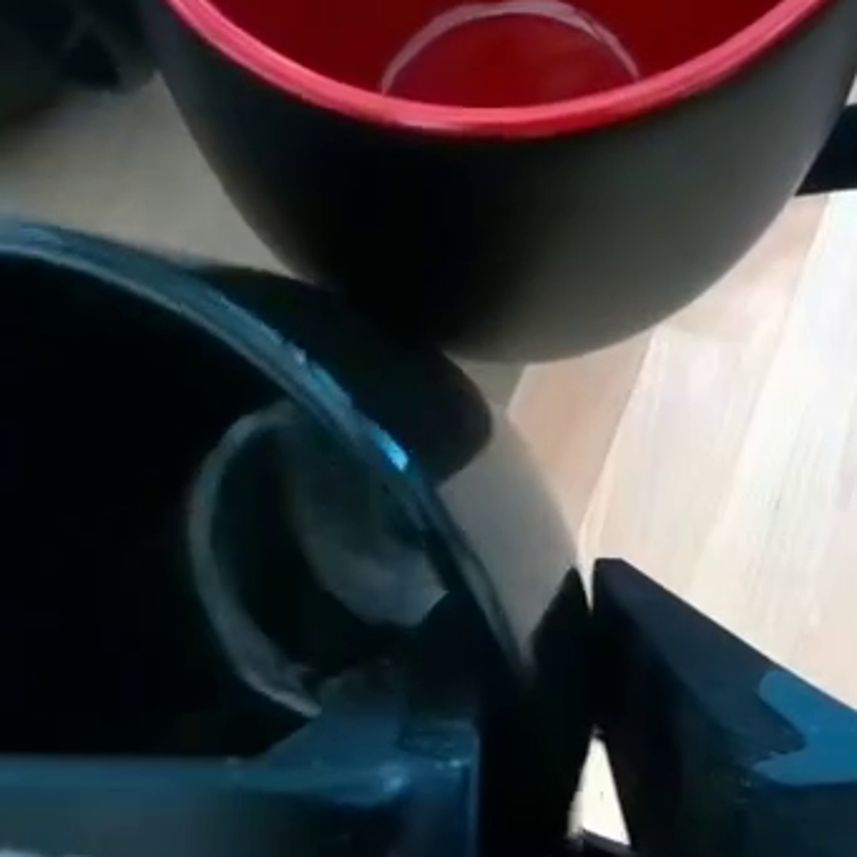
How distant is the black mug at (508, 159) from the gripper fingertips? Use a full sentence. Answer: The distance separating the black mug at (508, 159) from the fingertips is 5.6 centimeters.
